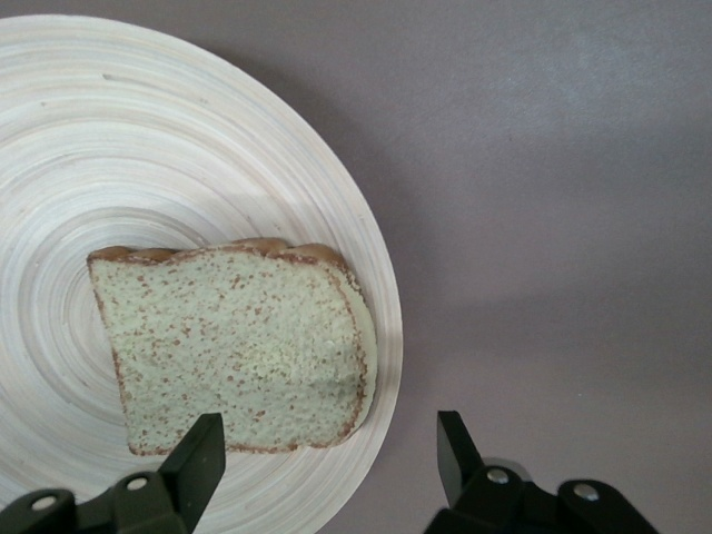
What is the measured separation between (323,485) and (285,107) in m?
0.192

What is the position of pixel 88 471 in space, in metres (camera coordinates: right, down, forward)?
(-0.160, 0.119, 0.252)

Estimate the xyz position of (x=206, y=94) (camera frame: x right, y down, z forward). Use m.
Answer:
(-0.067, -0.076, 0.187)

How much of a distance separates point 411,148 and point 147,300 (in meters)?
0.150

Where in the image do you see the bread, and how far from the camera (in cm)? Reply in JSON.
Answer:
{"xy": [233, 346], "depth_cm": 19.9}

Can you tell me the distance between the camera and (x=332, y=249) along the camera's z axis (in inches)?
7.93

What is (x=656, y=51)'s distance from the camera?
213 millimetres

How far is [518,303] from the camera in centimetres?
24.4

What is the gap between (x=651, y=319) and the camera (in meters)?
0.244

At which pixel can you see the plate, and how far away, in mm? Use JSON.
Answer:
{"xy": [167, 132], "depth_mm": 201}

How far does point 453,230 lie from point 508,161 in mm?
46

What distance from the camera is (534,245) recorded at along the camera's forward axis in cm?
23.6

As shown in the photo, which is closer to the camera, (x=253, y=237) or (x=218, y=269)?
(x=218, y=269)

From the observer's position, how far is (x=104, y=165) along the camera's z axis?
0.689ft

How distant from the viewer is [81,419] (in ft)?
0.818

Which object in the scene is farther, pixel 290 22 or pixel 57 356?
pixel 57 356

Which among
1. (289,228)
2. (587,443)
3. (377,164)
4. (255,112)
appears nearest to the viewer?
(255,112)

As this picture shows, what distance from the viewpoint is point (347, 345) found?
0.195 meters

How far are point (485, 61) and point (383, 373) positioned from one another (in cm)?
16.4
